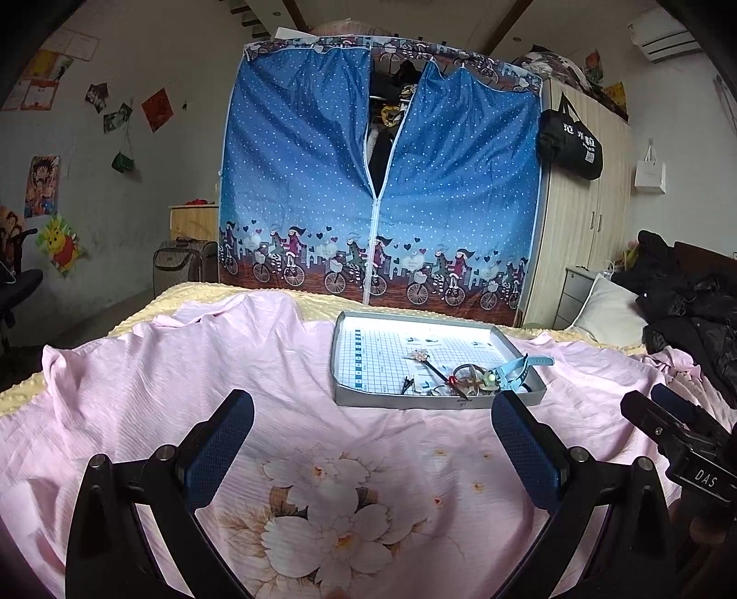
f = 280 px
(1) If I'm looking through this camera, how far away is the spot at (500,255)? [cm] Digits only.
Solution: 118.3
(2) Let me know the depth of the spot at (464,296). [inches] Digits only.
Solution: 49.0
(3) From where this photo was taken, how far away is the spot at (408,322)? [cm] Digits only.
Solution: 59.9
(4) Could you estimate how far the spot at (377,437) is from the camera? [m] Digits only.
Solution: 0.318
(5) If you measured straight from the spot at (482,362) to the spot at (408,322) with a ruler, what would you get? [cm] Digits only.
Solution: 17.9
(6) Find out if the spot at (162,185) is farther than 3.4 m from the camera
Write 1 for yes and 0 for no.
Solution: 0
